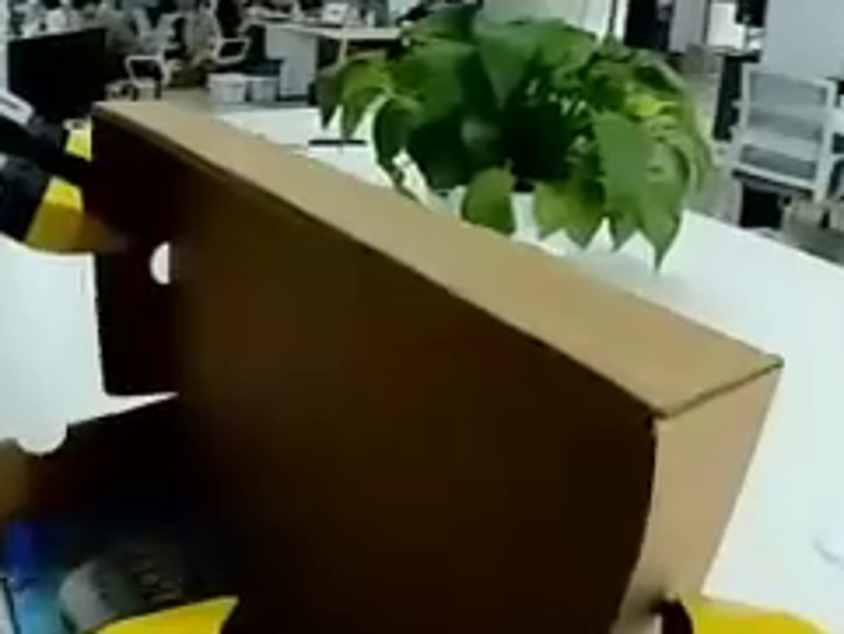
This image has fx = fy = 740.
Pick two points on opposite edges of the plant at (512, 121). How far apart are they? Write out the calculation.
Actual size ≈ 36.0 cm
Opposite edges: (349, 64), (696, 185)
Apparent size = √((696 − 349)² + (185 − 64)²) = 367 px
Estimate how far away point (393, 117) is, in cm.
66.2
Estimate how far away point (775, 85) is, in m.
3.01
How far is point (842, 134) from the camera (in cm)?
305.9
